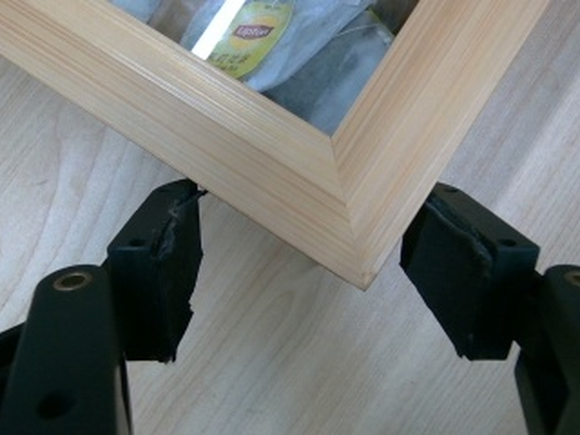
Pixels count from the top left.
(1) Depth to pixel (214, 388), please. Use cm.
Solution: It's roughly 16.9 cm from the lens.
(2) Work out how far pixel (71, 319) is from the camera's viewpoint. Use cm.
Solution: Around 6.1 cm.
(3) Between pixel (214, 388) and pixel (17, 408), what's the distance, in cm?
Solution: The distance is about 13.4 cm.
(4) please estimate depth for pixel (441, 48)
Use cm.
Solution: Roughly 8.1 cm.
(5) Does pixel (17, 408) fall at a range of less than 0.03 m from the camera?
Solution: No.
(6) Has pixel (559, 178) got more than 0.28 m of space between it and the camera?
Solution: No.
